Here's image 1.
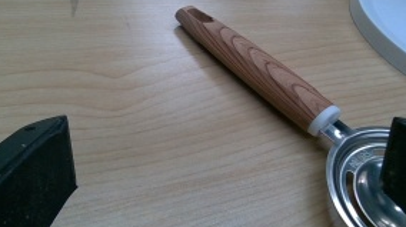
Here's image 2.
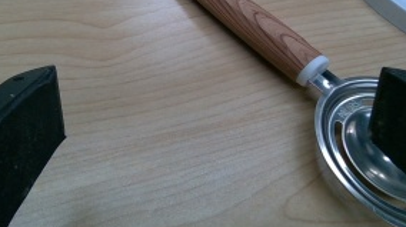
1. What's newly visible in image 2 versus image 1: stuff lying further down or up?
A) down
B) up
A
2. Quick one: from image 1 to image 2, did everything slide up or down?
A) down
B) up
B
